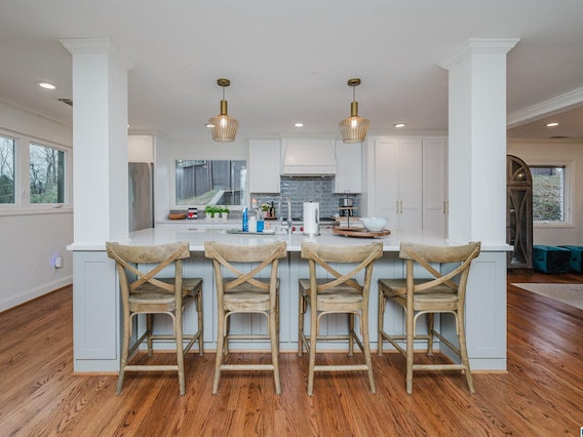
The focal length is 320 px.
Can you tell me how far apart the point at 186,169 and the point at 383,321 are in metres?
4.40

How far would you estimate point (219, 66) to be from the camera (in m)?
2.64

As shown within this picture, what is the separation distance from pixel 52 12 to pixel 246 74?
140cm

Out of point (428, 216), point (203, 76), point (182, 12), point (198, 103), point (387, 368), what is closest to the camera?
point (182, 12)

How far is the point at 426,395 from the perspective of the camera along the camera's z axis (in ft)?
6.63

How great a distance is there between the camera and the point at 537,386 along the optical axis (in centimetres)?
216

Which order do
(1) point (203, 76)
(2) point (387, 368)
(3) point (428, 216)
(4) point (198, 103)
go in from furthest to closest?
(3) point (428, 216) > (4) point (198, 103) > (1) point (203, 76) > (2) point (387, 368)

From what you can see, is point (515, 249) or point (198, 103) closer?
point (198, 103)

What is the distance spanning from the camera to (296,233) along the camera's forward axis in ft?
10.2

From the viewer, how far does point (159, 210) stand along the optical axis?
17.3 ft

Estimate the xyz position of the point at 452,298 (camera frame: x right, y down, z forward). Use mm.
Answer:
(1008, 501, 2071)

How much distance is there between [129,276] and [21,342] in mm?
1352

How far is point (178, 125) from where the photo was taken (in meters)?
4.69

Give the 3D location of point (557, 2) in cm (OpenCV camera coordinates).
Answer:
(153, -124, 191)

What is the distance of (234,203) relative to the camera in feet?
18.8

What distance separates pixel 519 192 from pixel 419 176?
179 centimetres

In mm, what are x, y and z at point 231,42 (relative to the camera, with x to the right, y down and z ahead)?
(-429, -1249, 2263)

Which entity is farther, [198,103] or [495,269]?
[198,103]

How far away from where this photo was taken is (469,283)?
7.64 ft

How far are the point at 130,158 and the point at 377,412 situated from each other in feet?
15.8

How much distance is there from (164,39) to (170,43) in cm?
6

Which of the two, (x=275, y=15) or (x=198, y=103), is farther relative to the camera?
(x=198, y=103)

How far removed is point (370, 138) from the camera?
506 centimetres
